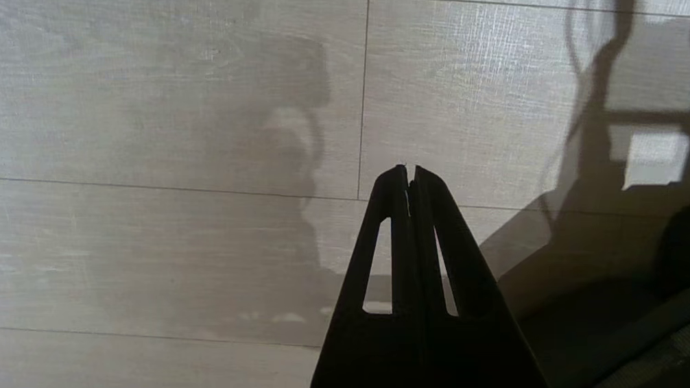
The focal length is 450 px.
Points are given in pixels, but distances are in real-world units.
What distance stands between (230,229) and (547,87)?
0.35 metres

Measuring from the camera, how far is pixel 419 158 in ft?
1.45

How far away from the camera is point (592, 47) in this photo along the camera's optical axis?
0.39 metres

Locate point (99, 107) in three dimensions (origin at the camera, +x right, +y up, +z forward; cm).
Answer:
(-23.8, 8.5, 44.7)

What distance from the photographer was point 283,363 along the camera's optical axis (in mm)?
550

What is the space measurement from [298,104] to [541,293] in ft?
1.11

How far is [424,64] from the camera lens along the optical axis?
408mm

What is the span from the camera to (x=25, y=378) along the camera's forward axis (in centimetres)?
58.8

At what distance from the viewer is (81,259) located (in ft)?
1.70

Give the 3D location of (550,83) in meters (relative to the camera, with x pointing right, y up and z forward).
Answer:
(0.192, 0.103, 0.406)

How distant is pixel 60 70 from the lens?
436 mm

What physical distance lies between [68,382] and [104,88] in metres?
0.40

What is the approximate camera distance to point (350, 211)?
18.47 inches

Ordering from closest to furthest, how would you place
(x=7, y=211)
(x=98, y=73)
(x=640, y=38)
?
(x=640, y=38)
(x=98, y=73)
(x=7, y=211)

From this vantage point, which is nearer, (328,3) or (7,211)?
(328,3)

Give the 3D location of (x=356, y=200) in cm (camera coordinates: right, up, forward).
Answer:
(1.3, -0.6, 46.4)

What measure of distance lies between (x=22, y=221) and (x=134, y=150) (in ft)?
0.54

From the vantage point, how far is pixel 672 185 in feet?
1.42

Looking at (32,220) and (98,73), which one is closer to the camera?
(98,73)

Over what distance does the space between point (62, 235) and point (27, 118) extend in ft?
0.43

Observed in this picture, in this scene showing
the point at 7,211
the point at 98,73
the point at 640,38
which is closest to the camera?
the point at 640,38

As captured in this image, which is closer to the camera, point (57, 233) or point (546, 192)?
point (546, 192)

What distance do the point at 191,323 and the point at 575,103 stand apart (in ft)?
1.59
